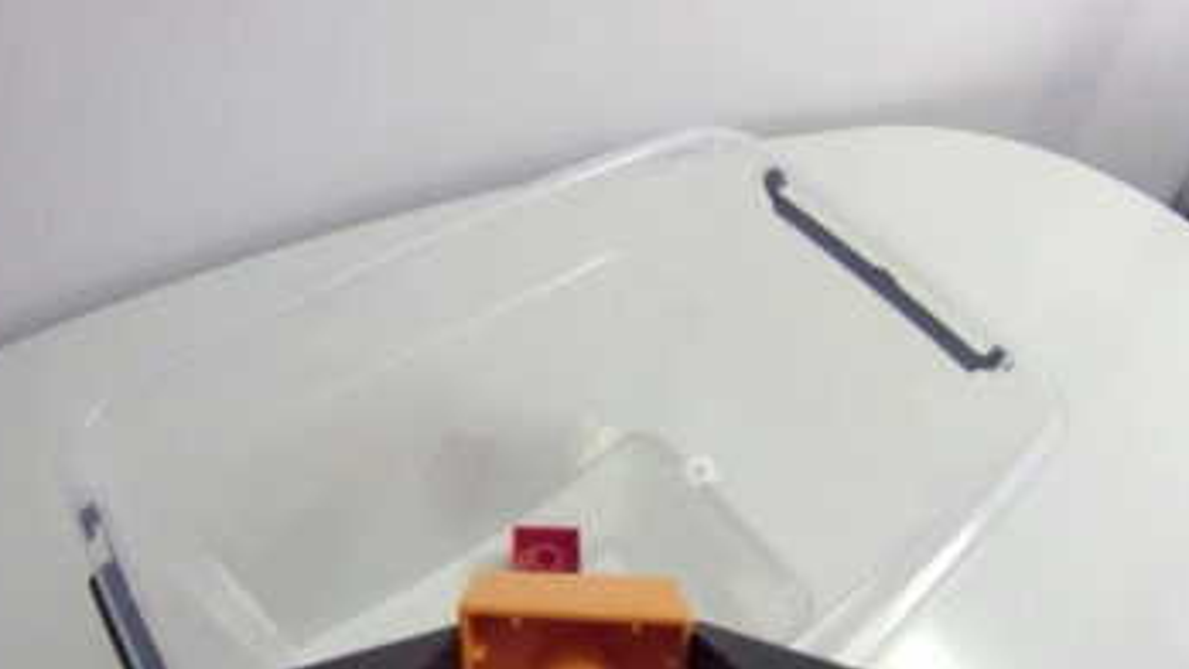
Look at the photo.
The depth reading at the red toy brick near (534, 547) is 0.357 meters.
